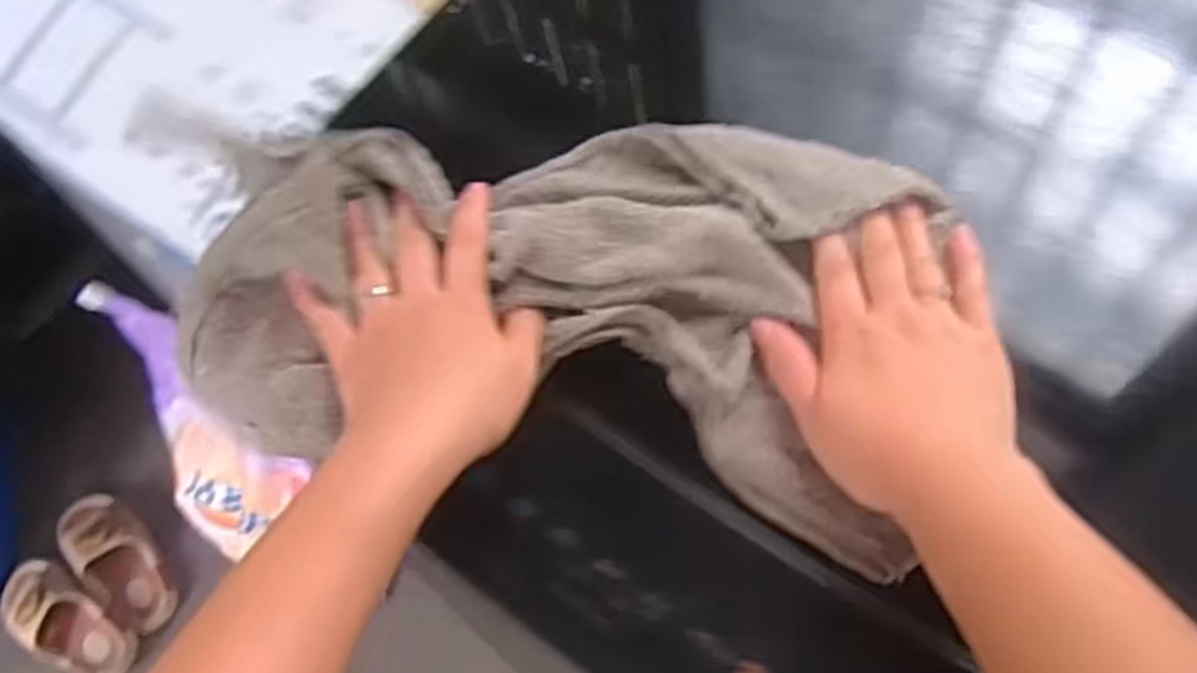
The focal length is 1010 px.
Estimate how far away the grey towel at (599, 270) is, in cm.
48.1
